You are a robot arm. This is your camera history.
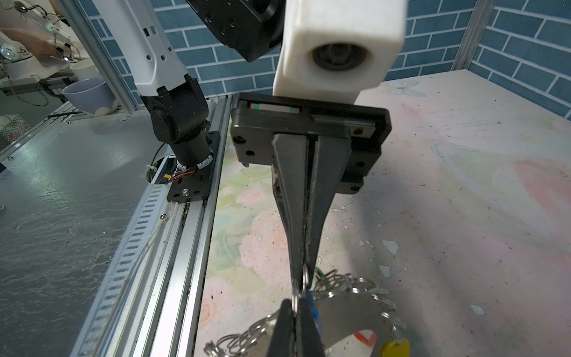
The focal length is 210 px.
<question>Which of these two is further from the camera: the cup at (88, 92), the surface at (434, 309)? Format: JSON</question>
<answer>{"estimate": "cup at (88, 92)"}</answer>
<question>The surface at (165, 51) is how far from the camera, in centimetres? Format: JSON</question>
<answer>{"estimate_cm": 30.8}</answer>
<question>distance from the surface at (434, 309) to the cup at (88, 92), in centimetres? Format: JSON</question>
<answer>{"estimate_cm": 88.6}</answer>
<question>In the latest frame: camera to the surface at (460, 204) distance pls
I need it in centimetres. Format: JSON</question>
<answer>{"estimate_cm": 31.3}</answer>
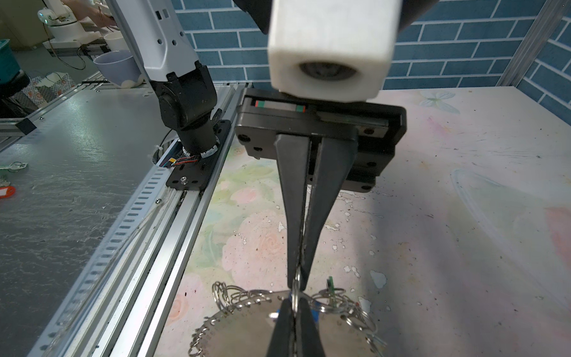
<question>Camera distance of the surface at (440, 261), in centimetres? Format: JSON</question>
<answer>{"estimate_cm": 26.5}</answer>
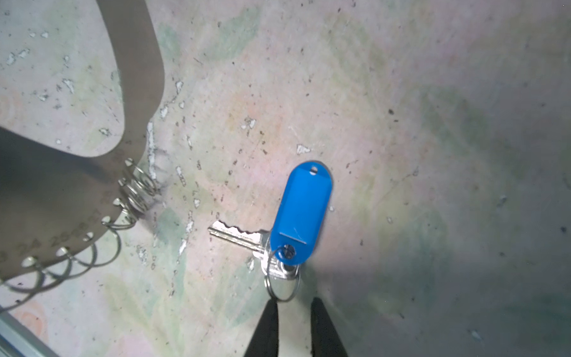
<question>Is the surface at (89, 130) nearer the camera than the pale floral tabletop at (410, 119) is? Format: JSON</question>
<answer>{"estimate": false}</answer>
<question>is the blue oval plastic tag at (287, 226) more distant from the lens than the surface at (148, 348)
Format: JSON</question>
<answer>{"estimate": false}</answer>
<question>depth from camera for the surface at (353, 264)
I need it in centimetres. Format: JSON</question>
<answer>{"estimate_cm": 10.3}</answer>
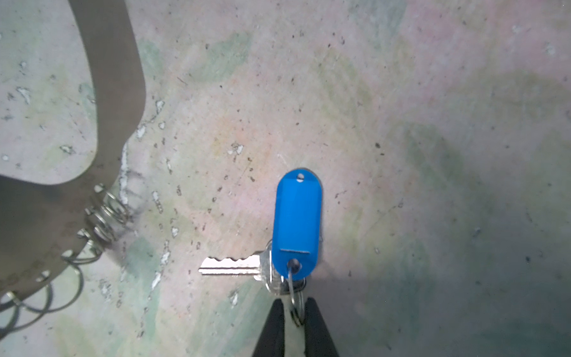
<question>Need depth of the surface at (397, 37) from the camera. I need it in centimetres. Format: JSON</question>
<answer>{"estimate_cm": 10.6}</answer>
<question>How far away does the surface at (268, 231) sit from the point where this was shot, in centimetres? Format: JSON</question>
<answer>{"estimate_cm": 10.6}</answer>
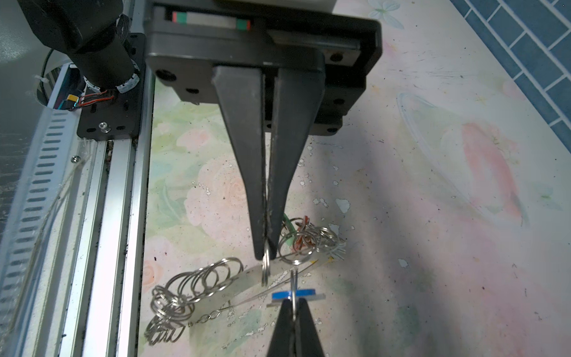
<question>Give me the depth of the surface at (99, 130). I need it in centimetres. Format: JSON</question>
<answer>{"estimate_cm": 29.4}</answer>
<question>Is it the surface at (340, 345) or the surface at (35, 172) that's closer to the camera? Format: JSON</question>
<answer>{"estimate": "surface at (340, 345)"}</answer>
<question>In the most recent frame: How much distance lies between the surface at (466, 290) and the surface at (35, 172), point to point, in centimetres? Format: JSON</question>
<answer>{"estimate_cm": 54.8}</answer>
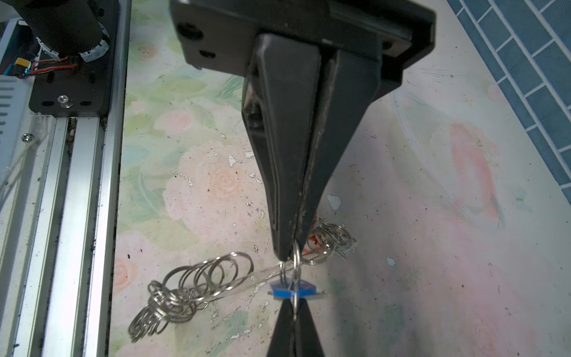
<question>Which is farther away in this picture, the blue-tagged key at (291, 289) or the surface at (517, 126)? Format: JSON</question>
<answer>{"estimate": "surface at (517, 126)"}</answer>
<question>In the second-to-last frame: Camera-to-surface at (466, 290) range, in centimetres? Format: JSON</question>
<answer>{"estimate_cm": 25.8}</answer>
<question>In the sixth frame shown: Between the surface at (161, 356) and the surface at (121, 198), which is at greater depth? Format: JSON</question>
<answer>{"estimate": "surface at (121, 198)"}</answer>
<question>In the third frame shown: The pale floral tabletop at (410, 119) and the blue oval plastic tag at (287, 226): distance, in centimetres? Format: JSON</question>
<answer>{"estimate_cm": 7.4}</answer>
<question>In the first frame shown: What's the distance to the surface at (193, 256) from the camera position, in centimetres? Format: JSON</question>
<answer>{"estimate_cm": 31.1}</answer>
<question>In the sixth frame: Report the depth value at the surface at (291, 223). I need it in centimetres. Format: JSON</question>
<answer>{"estimate_cm": 8.9}</answer>
